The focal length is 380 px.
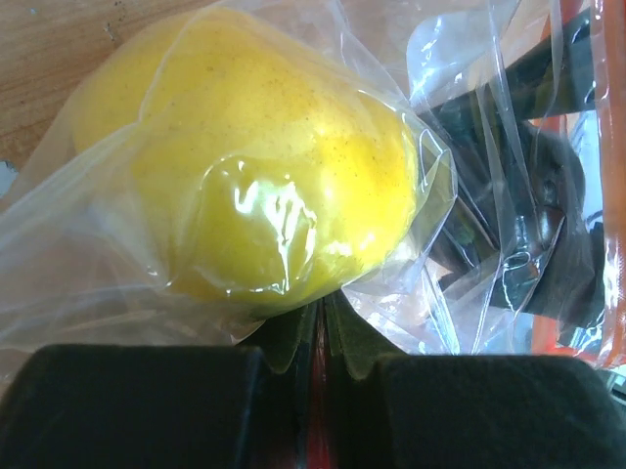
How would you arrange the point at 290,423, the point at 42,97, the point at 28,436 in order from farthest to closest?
the point at 42,97, the point at 290,423, the point at 28,436

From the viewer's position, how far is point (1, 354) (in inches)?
3.70

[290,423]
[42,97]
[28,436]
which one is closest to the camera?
[28,436]

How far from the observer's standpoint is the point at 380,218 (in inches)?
3.90

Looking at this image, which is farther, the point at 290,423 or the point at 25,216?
the point at 25,216

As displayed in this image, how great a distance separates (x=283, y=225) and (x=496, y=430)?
0.207ft

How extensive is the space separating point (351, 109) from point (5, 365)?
10.8 centimetres

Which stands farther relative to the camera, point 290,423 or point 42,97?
point 42,97

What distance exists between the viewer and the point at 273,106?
0.084 metres

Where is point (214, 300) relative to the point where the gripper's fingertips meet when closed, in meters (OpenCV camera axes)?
(-0.024, -0.004, -0.058)

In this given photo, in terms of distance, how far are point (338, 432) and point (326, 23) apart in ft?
0.410

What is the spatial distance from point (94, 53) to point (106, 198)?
0.120 feet

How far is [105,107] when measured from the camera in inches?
3.20

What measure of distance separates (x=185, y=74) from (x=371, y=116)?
4.6 cm

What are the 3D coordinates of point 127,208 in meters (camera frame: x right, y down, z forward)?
(-0.041, -0.006, 0.082)

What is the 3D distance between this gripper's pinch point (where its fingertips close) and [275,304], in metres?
0.056

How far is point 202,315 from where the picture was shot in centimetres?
9.6

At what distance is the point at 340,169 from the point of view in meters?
0.090

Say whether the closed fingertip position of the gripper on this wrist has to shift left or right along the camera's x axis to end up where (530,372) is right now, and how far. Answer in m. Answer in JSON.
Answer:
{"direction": "right", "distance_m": 0.019}

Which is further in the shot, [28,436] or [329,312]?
[329,312]

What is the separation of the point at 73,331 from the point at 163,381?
83 mm

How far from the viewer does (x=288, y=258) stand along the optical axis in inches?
3.48

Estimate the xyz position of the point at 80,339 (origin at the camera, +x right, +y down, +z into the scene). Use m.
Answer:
(-0.061, 0.026, 0.097)

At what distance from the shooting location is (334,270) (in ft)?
0.314

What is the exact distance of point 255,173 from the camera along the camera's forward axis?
83mm

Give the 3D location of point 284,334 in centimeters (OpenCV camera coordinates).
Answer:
(-0.8, 2.2, 8.8)
